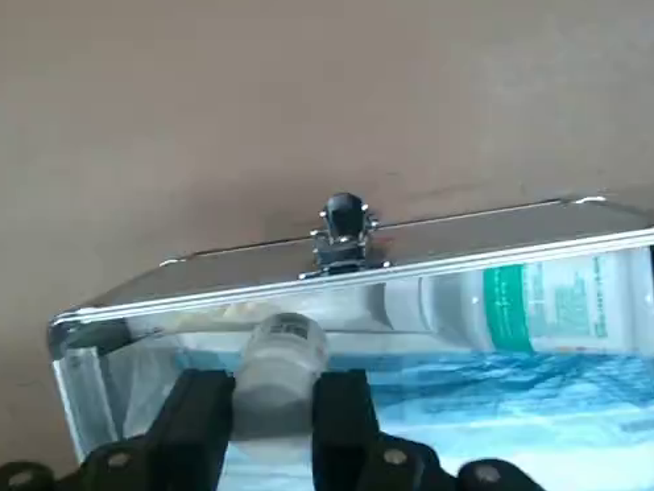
Comparing the small medicine bottle at x=276, y=368 with the latch at x=343, y=223, the nearer to the camera is the small medicine bottle.
The estimated depth of the spot at x=394, y=79 from the camera is 275 mm.
Between the spot at x=102, y=231 and the spot at x=104, y=471, the lens is nearest to the spot at x=104, y=471.
Checking the spot at x=355, y=247 against the spot at x=227, y=104, the farther from the camera turns out to be the spot at x=227, y=104.
Judging by eye, the spot at x=103, y=126 is 302 mm from the camera.
The small medicine bottle at x=276, y=368 and the latch at x=343, y=223 are 72 mm apart.
